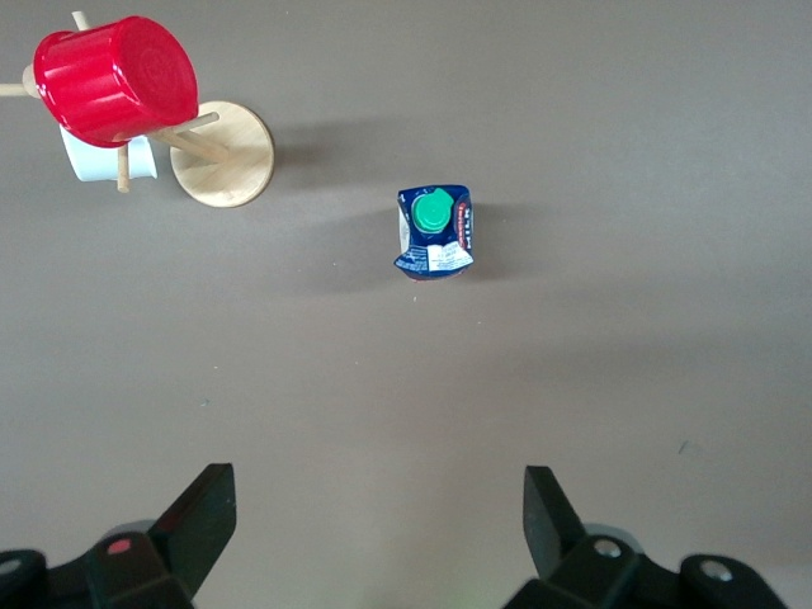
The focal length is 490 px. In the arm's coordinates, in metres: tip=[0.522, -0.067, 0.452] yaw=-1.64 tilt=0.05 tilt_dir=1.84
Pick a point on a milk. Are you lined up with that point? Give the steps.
Milk: pixel (435, 232)
Going straight down, the gripper lands at: (418, 321)
Gap right in the image ≈ 0.023 m
Gap up in the image ≈ 0.099 m
Image right, in the arm's axes = (cos(yaw), sin(yaw)) = (cos(-1.64), sin(-1.64)) = (-0.069, -0.998)
Image up, in the arm's axes = (-sin(yaw), cos(yaw)) = (0.998, -0.069)
Move = gap right × image right + gap up × image up = 0.023 × (-0.069, -0.998) + 0.099 × (0.998, -0.069) = (0.097, -0.030) m
New position = tip + move = (0.522, -0.067) + (0.097, -0.030) = (0.619, -0.097) m
Distance to move = √(0.097² + (-0.030)²) = 0.102 m
Lined up (within 0.02 m)? 0.102 ≥ 0.02, so no
